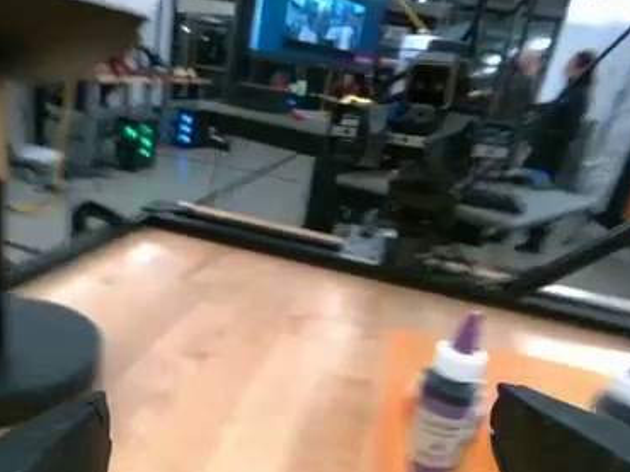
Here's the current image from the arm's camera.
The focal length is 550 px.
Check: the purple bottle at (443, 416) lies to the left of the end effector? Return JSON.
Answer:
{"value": false}
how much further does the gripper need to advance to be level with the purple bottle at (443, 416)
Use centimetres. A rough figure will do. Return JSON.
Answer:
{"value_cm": 20}
